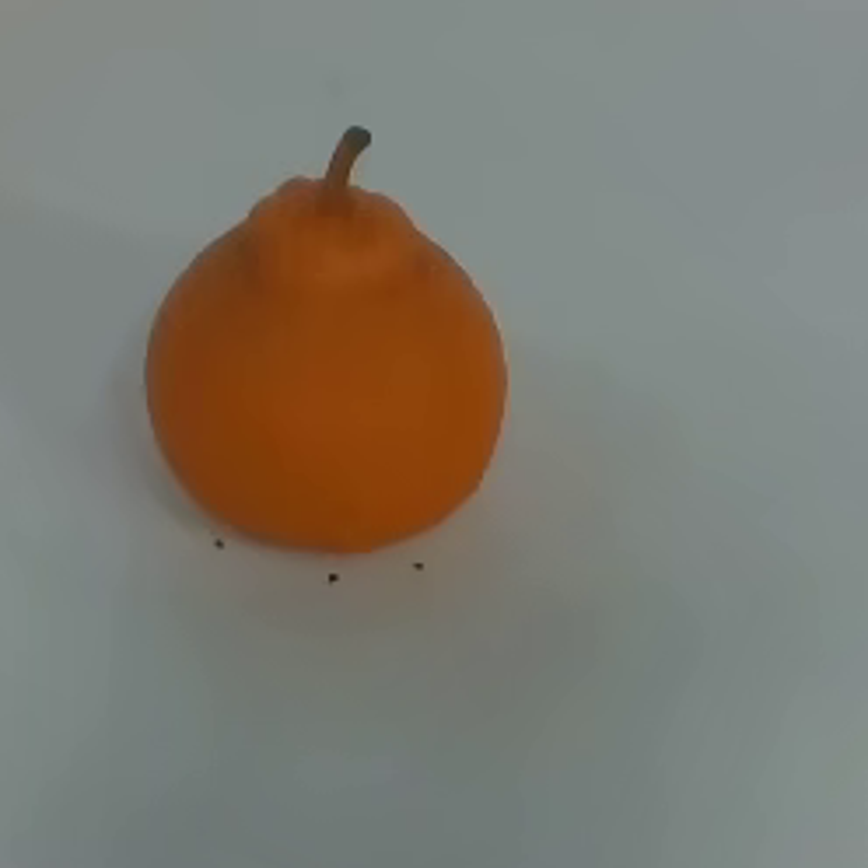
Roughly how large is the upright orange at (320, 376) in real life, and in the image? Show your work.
Physical size: about 8.1 cm
Edges: (221, 238), (431, 531)
Size in pixels = sqrt((431 - 221)^2 + (531 - 238)^2) = 360 px
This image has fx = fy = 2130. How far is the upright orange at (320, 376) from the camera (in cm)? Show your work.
Distance from the camera = focal length * physical size / size in pixels = 2130 * 8.1 / 360 = 47.9 cm
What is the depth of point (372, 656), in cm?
47.8
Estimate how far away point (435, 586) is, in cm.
49.4
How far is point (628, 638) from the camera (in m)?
0.486
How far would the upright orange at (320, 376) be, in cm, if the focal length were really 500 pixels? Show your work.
Distance from the camera = focal length * physical size / size in pixels = 500 * 8.1 / 360 = 11.2 cm
